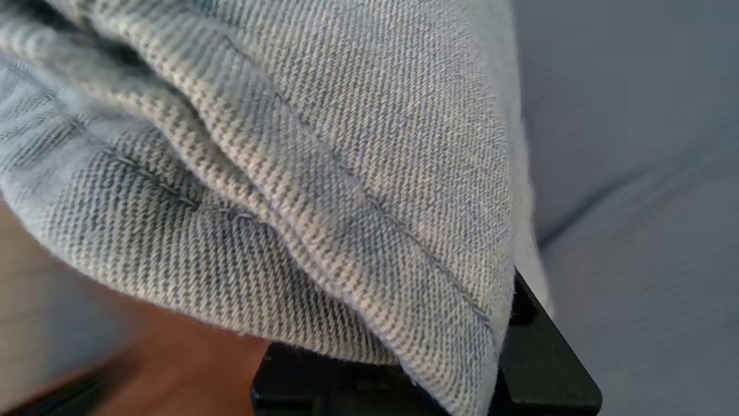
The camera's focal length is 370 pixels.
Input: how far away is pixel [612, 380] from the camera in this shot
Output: ~25.9 cm
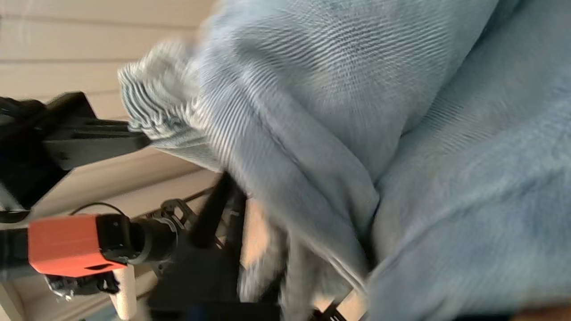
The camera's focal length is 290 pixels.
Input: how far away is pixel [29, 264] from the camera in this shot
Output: ~40.3 cm
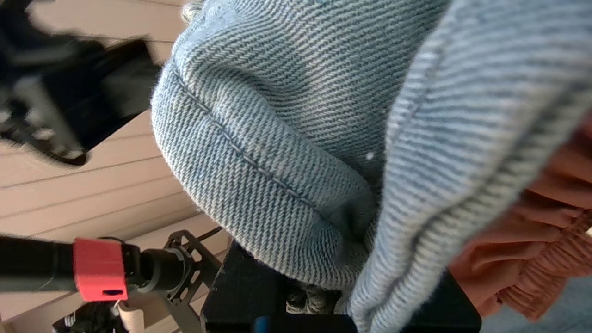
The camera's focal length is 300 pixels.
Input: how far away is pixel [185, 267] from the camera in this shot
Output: ~65.6 cm
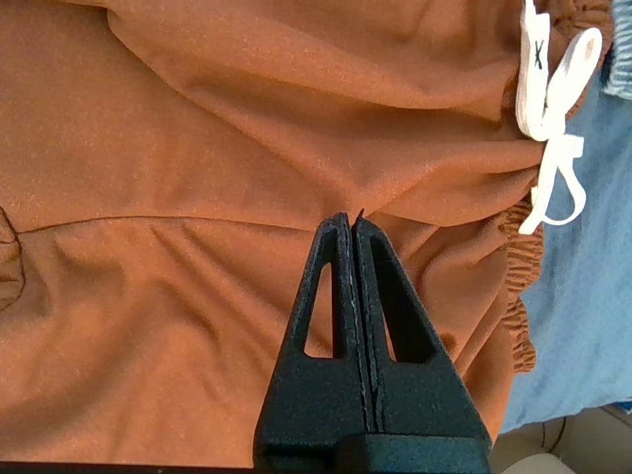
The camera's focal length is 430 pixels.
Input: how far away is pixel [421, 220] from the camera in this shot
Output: ~25.7 cm
